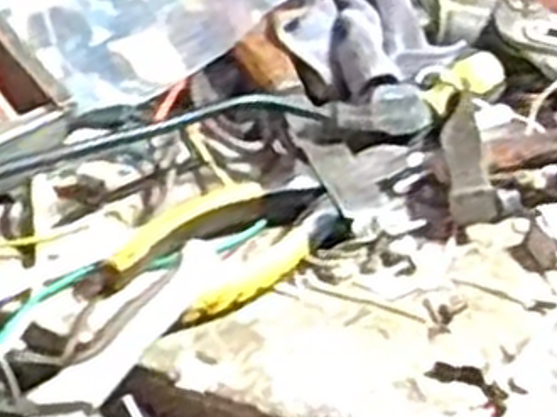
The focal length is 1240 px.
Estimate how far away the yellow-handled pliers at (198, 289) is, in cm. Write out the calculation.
Edges: (37, 409), (328, 203)
True size across the view: about 14.6 cm
Apparent size = sqrt((328 - 37)^2 + (409 - 203)^2) = 357 px
Depth = focal length * true size / apparent size = 1240 * 14.6 / 357 = 50.7 cm
